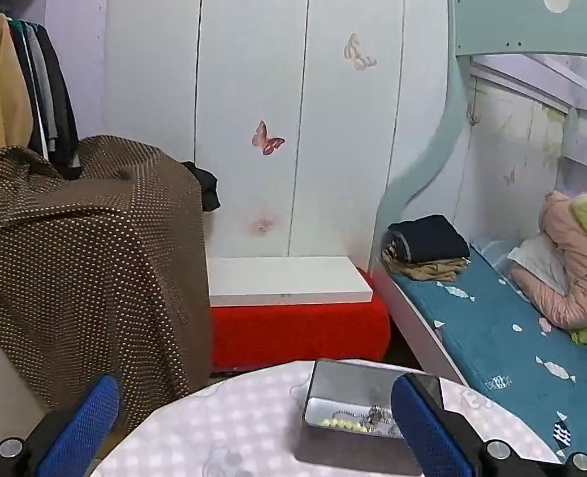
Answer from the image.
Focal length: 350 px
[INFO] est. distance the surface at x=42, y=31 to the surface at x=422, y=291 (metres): 1.64
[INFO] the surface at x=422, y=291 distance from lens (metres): 1.21
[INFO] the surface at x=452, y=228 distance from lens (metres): 1.34
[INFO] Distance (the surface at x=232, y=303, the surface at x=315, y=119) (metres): 0.76
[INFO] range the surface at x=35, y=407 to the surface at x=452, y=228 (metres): 1.62
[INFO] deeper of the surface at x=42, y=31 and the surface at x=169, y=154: surface at x=169, y=154
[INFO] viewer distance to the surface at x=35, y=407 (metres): 0.72
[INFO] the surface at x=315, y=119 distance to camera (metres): 1.29
